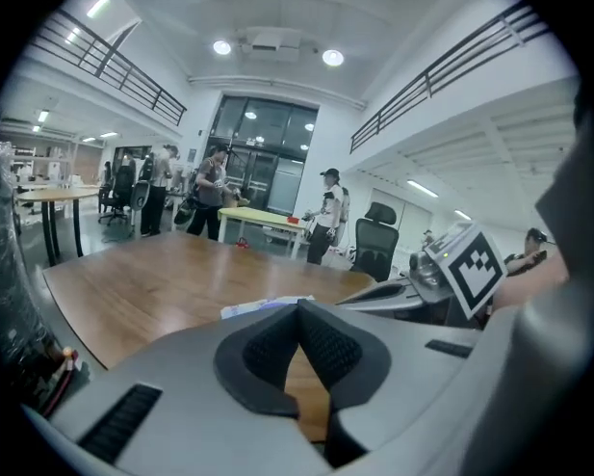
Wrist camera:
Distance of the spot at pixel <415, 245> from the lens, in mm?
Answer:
About 4940 mm
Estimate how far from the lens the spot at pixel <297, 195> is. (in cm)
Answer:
About 427.5 cm
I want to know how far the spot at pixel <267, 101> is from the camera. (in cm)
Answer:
About 370.7 cm
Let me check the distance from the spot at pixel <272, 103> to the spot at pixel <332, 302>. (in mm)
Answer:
About 5809 mm
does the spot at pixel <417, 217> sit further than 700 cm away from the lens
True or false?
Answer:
False
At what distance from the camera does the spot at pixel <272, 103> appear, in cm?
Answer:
About 374.3 cm
